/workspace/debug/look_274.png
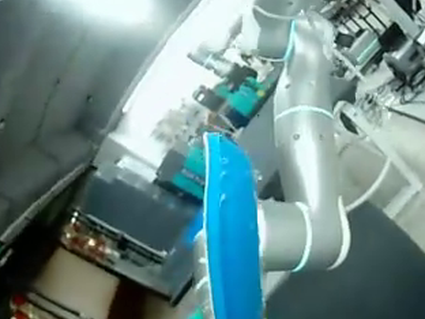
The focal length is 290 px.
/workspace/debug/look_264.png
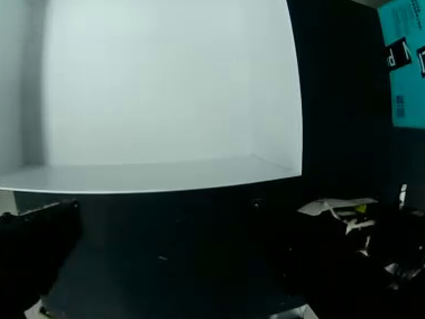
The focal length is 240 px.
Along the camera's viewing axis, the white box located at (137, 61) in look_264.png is 31 centimeters out.
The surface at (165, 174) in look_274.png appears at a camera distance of 196 centimeters.
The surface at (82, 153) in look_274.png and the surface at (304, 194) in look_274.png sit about 509 centimeters from each other.
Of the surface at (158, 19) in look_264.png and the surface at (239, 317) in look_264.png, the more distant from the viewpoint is the surface at (239, 317) in look_264.png.
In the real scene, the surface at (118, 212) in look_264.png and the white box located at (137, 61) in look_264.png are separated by 23 centimeters, point to point.
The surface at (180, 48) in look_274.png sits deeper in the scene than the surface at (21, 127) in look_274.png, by 146 centimeters.
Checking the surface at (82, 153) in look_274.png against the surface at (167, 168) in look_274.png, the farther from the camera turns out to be the surface at (82, 153) in look_274.png.
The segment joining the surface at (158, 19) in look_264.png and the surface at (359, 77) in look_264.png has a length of 40 centimeters.
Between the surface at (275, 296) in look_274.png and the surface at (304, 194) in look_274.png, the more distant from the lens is the surface at (275, 296) in look_274.png.
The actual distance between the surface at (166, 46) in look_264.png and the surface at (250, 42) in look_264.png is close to 13 centimeters.
